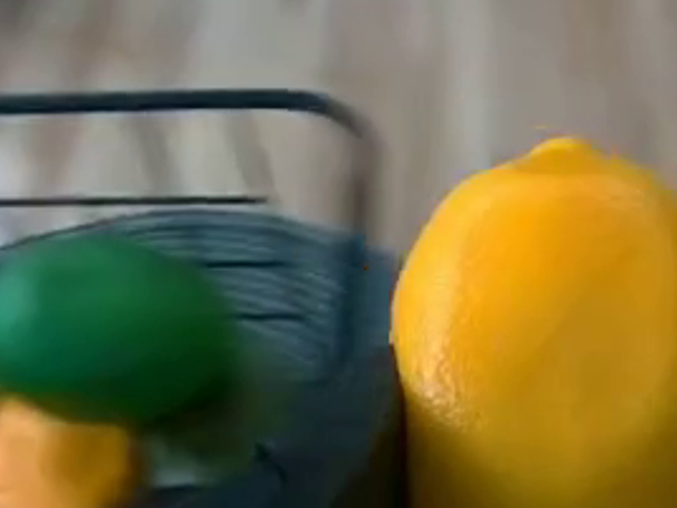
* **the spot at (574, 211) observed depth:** 0.092 metres
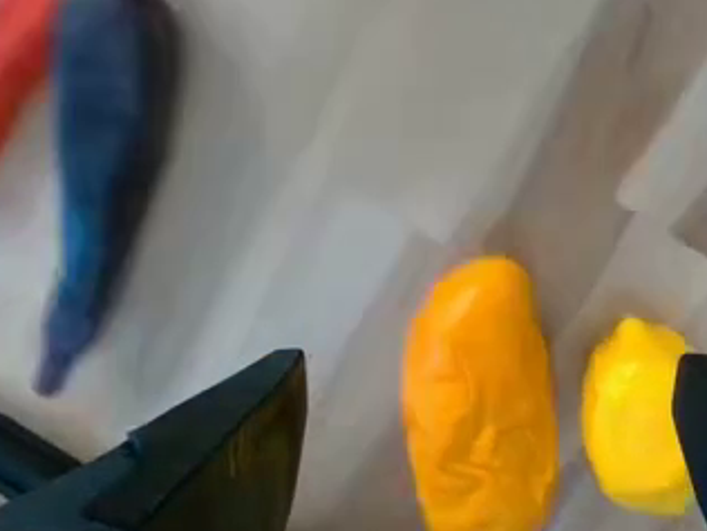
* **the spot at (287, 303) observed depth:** 0.295 metres
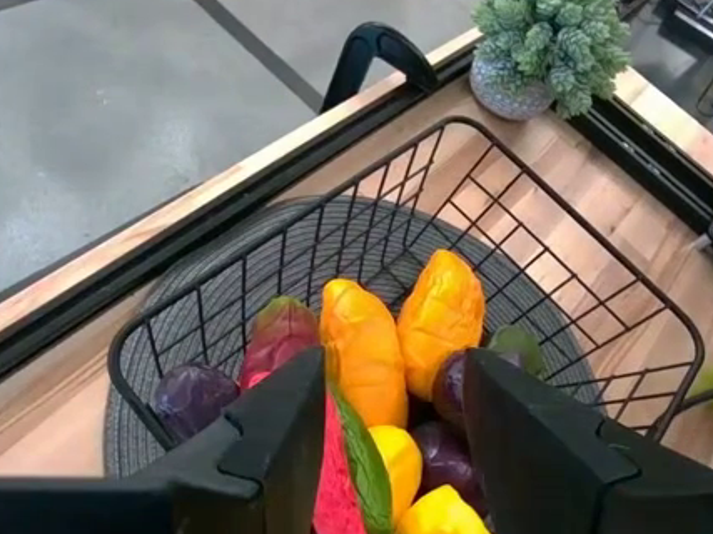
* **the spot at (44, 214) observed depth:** 1.318 metres
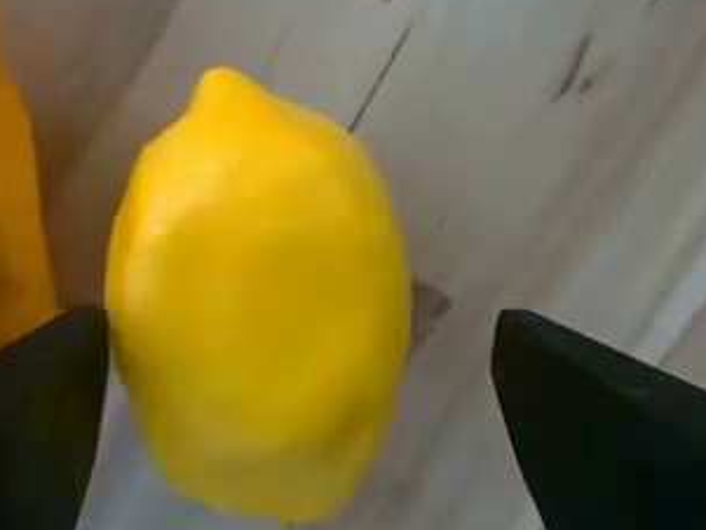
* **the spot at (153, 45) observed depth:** 0.132 metres
